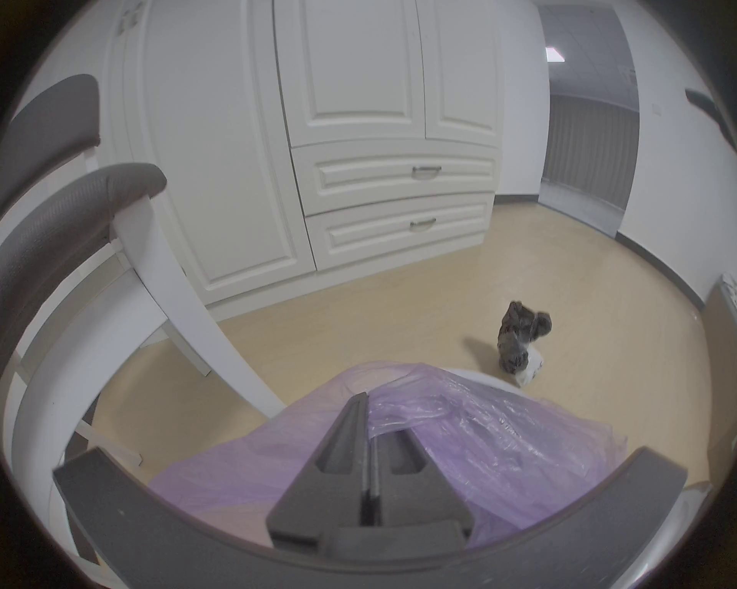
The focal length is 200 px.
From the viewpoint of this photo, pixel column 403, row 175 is 21.5 inches away.
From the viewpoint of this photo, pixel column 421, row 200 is 24.5 inches away.
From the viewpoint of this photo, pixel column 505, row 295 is 23.2 inches away.
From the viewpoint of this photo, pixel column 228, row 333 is 21.7 inches away.
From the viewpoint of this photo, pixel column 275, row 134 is 14.4 inches away.
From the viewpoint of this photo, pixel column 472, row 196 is 26.9 inches away.
